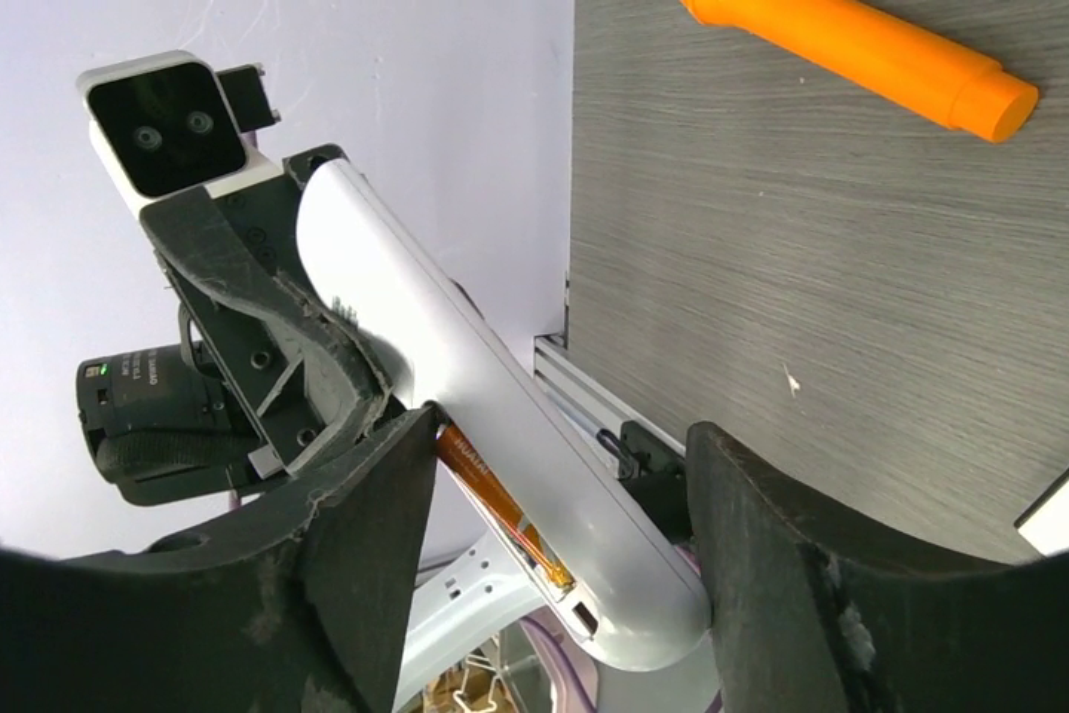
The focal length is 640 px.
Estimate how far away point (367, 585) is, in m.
0.102
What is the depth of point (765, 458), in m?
0.462
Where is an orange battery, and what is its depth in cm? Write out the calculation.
Pixel: (458, 453)
Opposite edges: (442, 434), (561, 587)
Apparent span = √((561 - 442)² + (587 - 434)²) = 194 px
Actual span ≈ 4.2 cm
Depth = focal length · actual span / apparent span = 640 · 4.2 / 194 = 13.9 cm
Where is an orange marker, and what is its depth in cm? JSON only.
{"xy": [922, 70], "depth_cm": 28.6}
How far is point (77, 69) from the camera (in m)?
0.495
